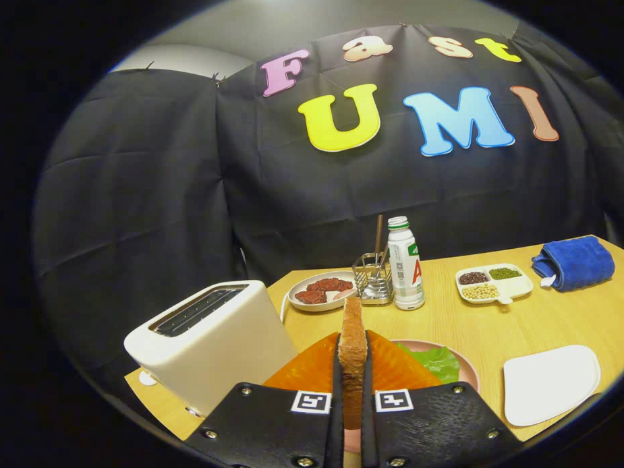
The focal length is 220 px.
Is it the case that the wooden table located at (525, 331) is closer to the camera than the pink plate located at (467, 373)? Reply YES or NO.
NO

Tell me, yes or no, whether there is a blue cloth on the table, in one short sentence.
Yes, there is a blue cloth on the table.

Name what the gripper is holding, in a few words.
a slice of bread

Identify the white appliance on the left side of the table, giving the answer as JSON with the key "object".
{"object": "toaster"}

